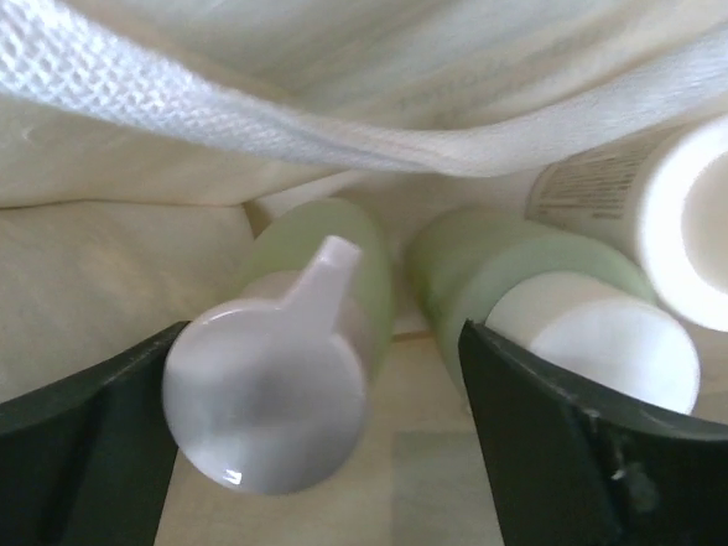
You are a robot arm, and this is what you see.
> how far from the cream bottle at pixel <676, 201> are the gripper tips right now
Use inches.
About 4.1 in from the cream bottle at pixel <676, 201>.
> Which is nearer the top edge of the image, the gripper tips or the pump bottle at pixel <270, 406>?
The gripper tips are nearer the top of the image than the pump bottle at pixel <270, 406>.
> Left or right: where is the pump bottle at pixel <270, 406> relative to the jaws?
Left!
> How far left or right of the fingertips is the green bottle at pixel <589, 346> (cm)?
My estimate is 6.0 cm to the right.
